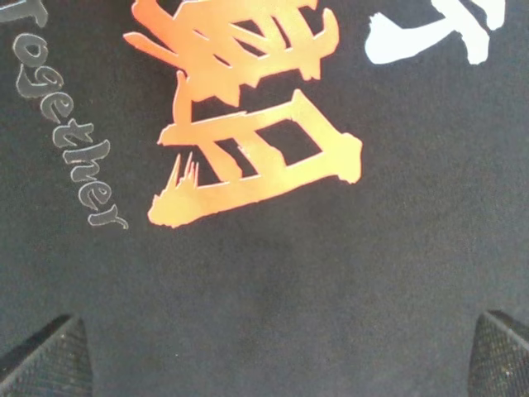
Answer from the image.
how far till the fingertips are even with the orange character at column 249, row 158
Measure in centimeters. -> Around 6.5 centimeters to go.
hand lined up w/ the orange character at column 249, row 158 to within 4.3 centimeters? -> Yes.
